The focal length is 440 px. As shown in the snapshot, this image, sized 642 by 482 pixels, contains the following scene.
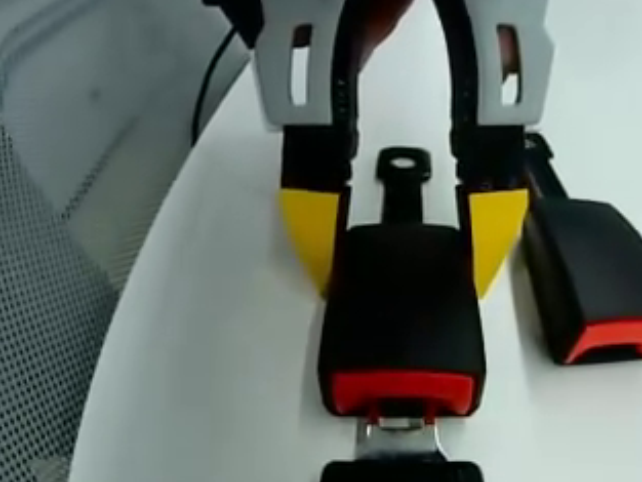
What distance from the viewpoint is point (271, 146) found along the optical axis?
0.270 meters

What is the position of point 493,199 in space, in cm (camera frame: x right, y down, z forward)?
(6.1, -1.6, 14.9)

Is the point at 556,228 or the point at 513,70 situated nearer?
the point at 513,70

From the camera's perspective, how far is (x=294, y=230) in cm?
16.1

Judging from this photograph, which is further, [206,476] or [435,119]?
[435,119]

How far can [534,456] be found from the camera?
0.402 ft

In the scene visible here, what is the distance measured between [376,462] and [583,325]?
0.083m

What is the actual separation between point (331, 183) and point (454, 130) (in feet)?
0.158

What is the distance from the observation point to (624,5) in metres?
0.560

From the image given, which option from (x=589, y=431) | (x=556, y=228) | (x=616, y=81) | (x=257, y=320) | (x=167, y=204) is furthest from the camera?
(x=616, y=81)

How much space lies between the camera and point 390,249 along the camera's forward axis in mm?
160

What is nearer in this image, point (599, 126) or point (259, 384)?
point (259, 384)

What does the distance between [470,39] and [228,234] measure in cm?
14.5

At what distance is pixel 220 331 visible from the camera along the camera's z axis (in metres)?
0.179

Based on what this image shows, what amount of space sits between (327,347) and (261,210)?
11.2 cm

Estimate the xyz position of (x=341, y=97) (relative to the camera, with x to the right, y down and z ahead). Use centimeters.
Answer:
(0.6, -4.9, 14.2)

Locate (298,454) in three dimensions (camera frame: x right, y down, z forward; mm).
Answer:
(-9, 73, 137)

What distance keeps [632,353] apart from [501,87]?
0.372ft

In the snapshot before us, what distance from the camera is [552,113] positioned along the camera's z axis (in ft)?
0.889

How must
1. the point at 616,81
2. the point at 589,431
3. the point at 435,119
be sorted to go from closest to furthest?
the point at 589,431, the point at 435,119, the point at 616,81

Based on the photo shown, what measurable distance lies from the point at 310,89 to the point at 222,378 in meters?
0.112

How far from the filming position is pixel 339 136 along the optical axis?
145 millimetres

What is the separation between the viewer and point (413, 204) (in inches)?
8.16
